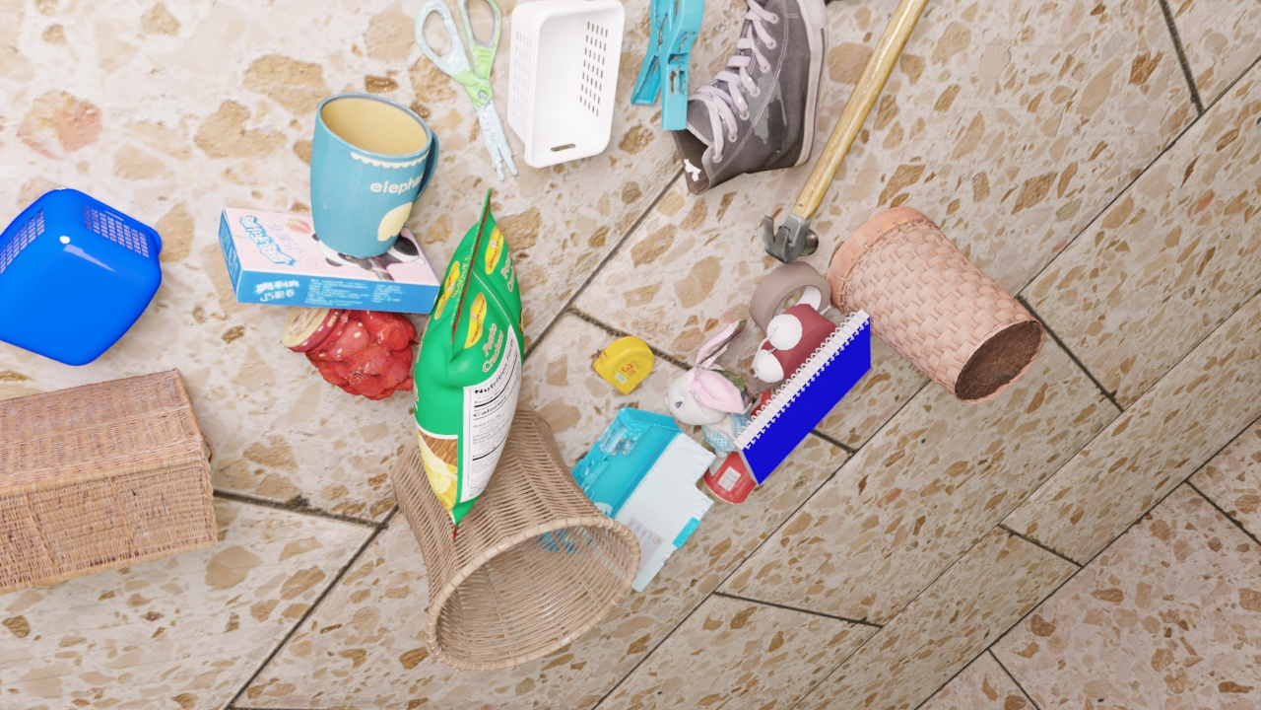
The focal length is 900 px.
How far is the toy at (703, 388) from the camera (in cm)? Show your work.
Edges: (725, 327), (725, 456)
Actual size: about 15.5 cm
Size in the image = 456 - 327 = 129 px
Depth = focal length * actual size / size in the image = 900 * 15.5 / 129 = 108.1 cm
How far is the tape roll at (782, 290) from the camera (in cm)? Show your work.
Edges: (749, 313), (828, 283)
Actual size: about 9.9 cm
Size in the image = sqrt((828 - 749)^2 + (313 - 283)^2) = 85 px
Depth = focal length * actual size / size in the image = 900 * 9.9 / 85 = 104.8 cm
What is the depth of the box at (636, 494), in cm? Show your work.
Edges: (623, 407), (641, 590)
Actual size: about 23.2 cm
Size in the image = sqrt((641 - 623)^2 + (590 - 407)^2) = 184 px
Depth = focal length * actual size / size in the image = 900 * 23.2 / 184 = 113.5 cm
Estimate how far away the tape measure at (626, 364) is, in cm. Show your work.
Edges: (644, 341), (606, 381)
Actual size: about 6.0 cm
Size in the image = sqrt((644 - 606)^2 + (381 - 341)^2) = 55 px
Depth = focal length * actual size / size in the image = 900 * 6.0 / 55 = 98.2 cm
